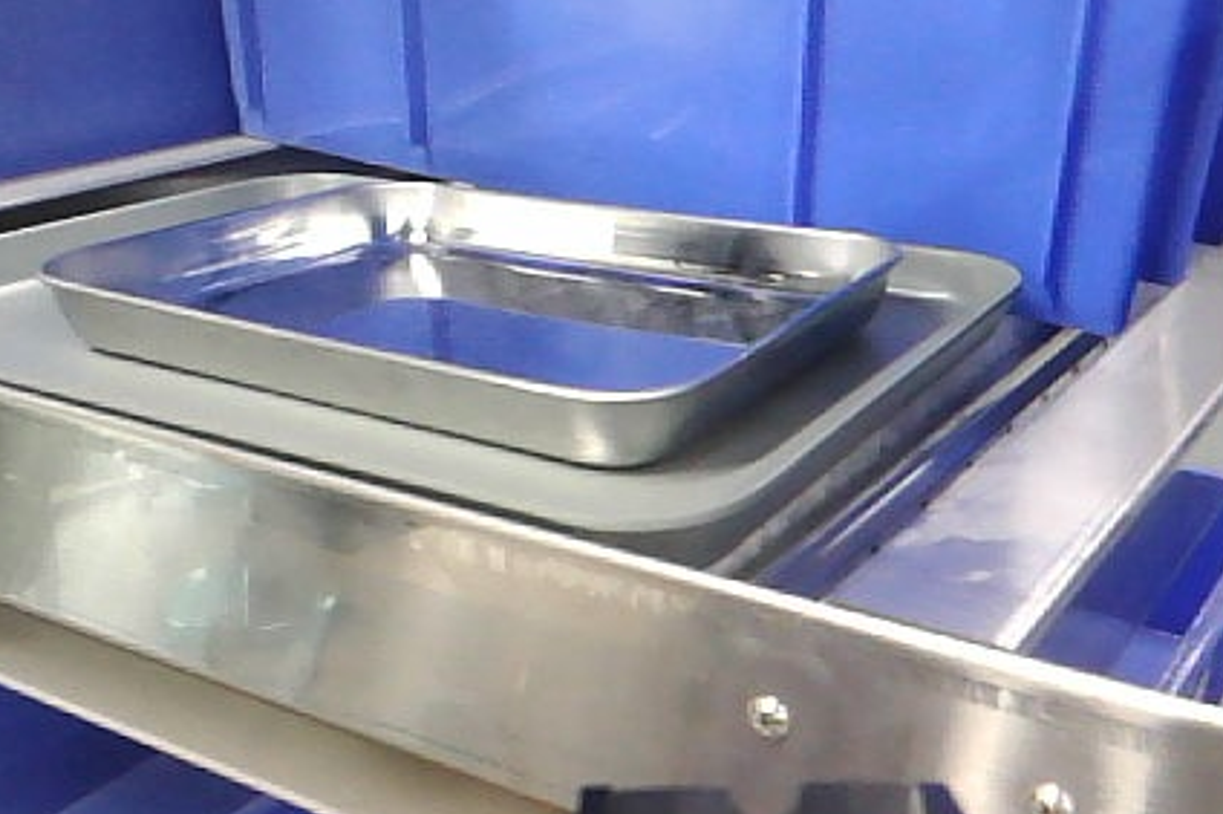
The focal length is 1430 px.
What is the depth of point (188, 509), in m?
0.34
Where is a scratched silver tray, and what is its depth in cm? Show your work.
Location: (546, 327)
Edges: (47, 265), (812, 360)
Size in the image = √((812 − 47)² + (360 − 265)²) = 771 px
Real size ≈ 24.2 cm
Distance = focal length × real size / size in the image = 1430 × 24.2 / 771 = 44.9 cm
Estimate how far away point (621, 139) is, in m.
0.56
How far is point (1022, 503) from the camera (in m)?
0.30
